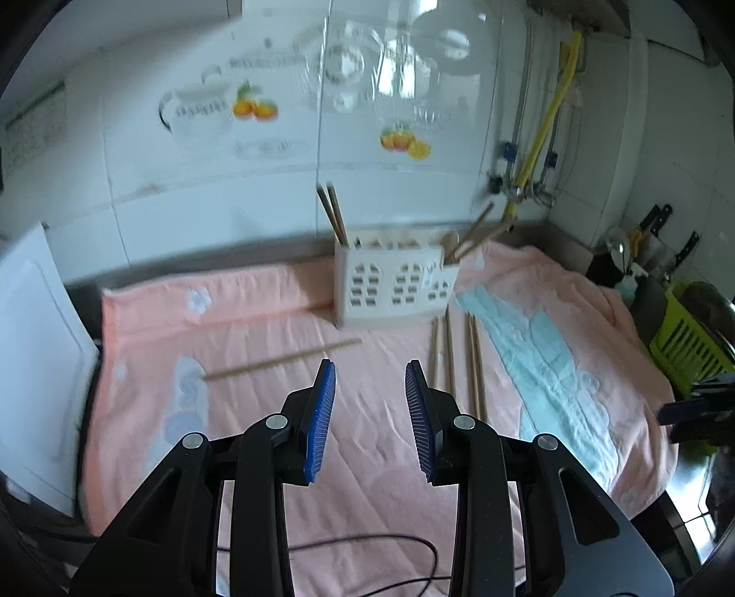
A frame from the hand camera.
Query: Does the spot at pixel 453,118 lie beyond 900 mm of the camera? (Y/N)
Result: N.
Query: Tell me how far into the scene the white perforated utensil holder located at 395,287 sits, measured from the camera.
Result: I'd estimate 407 mm.
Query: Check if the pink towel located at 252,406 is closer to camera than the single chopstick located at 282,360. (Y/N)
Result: Y.
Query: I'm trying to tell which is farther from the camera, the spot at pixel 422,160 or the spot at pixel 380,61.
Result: The spot at pixel 422,160 is deeper.
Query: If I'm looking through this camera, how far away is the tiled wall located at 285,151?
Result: 356 mm or so.
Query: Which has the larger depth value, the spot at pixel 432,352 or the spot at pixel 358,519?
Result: The spot at pixel 432,352 is deeper.
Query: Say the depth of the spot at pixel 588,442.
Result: Its depth is about 275 mm.
